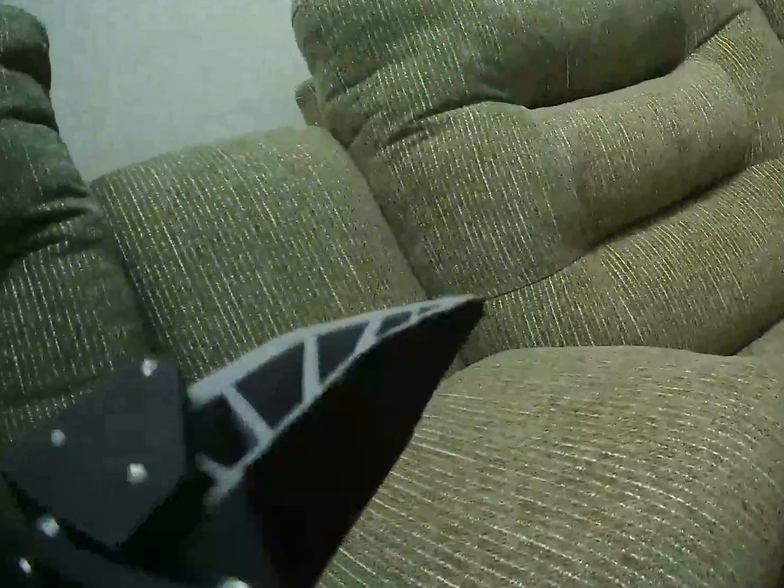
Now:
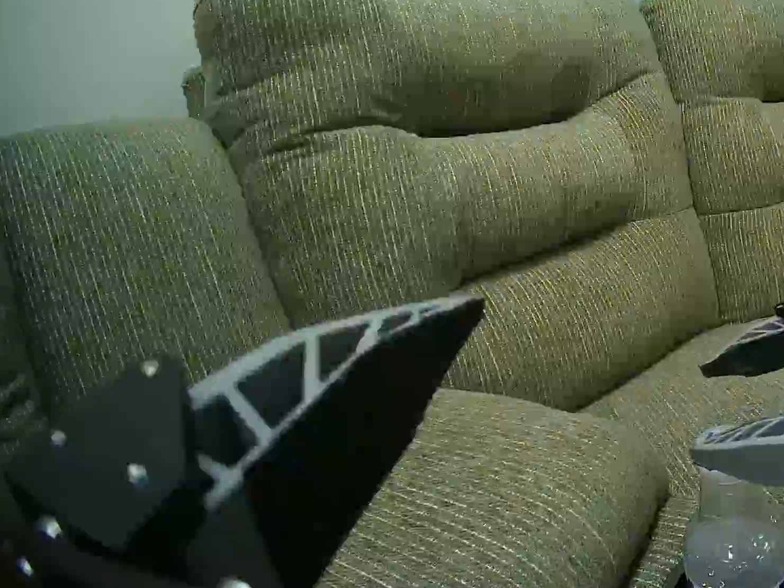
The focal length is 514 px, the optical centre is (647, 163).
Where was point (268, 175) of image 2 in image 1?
[390, 164]
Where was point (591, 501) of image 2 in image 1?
[758, 443]
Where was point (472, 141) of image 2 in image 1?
[579, 105]
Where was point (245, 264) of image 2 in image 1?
[381, 252]
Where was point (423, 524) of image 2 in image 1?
[583, 479]
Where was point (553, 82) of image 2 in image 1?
[650, 36]
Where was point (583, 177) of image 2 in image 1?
[694, 126]
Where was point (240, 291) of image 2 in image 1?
[379, 278]
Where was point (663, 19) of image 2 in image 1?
out of view
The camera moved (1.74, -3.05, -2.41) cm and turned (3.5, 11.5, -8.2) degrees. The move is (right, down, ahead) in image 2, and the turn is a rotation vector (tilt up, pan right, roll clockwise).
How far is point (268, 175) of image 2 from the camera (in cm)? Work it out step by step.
Match in image 1: (390, 164)
Lens distortion: too large to triangulate
Depth by eye ≈ 54.2 cm
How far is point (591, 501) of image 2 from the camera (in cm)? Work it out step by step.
Match in image 1: (758, 443)
Lens distortion: too large to triangulate
Depth by eye ≈ 31.6 cm
